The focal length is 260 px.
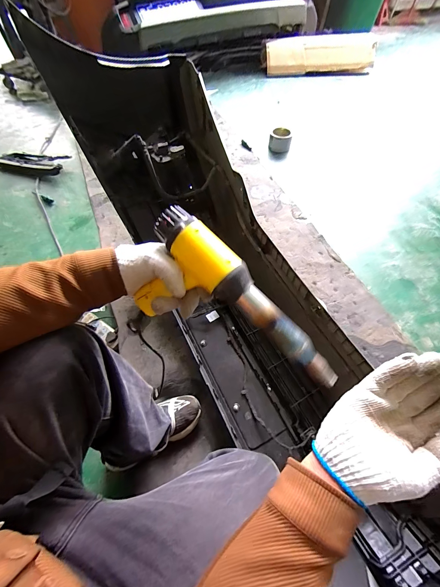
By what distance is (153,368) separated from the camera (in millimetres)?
833

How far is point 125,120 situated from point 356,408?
1242 millimetres

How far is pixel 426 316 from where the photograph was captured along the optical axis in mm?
958

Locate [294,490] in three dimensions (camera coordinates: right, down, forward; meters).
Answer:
(0.081, 0.214, 0.282)

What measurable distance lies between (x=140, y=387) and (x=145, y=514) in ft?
0.83

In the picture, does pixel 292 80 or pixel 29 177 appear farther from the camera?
pixel 292 80

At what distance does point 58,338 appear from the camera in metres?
0.35

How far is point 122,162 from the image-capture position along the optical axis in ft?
2.93

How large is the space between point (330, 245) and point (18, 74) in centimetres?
252.9

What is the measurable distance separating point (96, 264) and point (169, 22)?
2.57 meters

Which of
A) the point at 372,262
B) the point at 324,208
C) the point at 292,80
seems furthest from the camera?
the point at 292,80

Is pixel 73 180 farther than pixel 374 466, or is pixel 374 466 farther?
pixel 73 180

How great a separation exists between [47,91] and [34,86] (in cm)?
9.8

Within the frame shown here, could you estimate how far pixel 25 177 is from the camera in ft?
4.68

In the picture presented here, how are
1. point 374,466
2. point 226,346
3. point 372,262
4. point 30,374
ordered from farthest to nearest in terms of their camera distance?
point 372,262 → point 226,346 → point 30,374 → point 374,466

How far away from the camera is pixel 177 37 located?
6.713 feet

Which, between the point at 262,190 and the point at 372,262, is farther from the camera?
the point at 262,190

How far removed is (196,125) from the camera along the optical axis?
92.4cm

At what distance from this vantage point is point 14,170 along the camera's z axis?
56.88 inches

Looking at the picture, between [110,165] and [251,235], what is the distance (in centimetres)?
55.5

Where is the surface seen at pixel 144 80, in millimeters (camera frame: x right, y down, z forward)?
(-265, -745, 900)

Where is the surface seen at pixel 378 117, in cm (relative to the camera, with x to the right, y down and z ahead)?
(111.8, -124.2, 183.5)

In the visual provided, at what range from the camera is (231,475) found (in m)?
0.48
